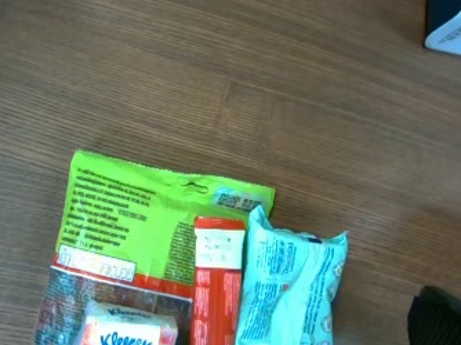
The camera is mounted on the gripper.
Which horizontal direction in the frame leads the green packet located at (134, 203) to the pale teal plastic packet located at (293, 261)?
right
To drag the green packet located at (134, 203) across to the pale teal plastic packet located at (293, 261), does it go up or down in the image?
down
